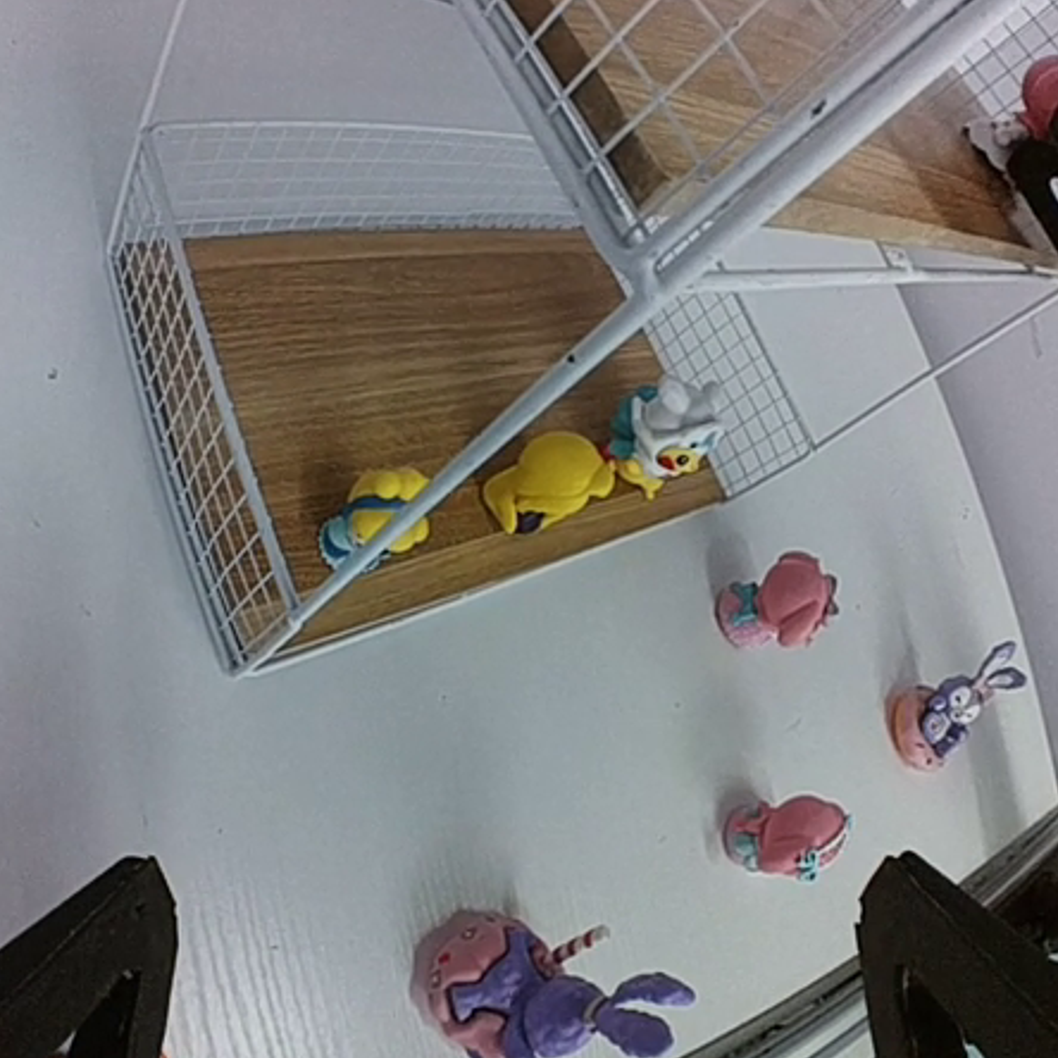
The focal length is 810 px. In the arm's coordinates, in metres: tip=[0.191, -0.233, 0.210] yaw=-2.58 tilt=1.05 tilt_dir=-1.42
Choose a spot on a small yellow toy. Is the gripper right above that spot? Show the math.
Small yellow toy: at (561, 470)
Where the gripper would land: (182, 874)
Gap right in the image: about 0.117 m
Gap up in the image: about 0.167 m
Image right, in the arm's axes = (cos(yaw), sin(yaw)) = (cos(-2.58), sin(-2.58)) = (-0.846, -0.533)
Image up, in the arm's axes = (-sin(yaw), cos(yaw)) = (0.533, -0.846)
Move = gap right * image right + gap up * image up = 0.117 * (-0.846, -0.533) + 0.167 * (0.533, -0.846) = (-0.010, -0.204) m
Target = tip + move = (0.191, -0.233) + (-0.010, -0.204) = (0.181, -0.437) m
Distance to move = sqrt((-0.010)^2 + (-0.204)^2) = 0.204 m
Lined up (within 0.02 m)? 0.204 >= 0.02, so no
